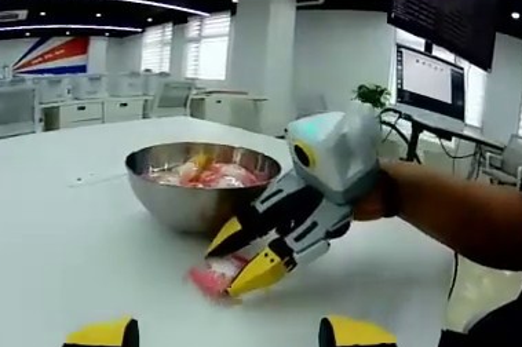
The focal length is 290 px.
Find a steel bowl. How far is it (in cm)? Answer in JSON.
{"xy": [185, 208], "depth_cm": 29.6}
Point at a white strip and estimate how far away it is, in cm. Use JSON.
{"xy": [37, 26], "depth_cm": 499.0}
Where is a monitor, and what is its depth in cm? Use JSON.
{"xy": [430, 81], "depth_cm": 81.9}
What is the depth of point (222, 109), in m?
3.251
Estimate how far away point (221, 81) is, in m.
5.493
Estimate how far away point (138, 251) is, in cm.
32.1
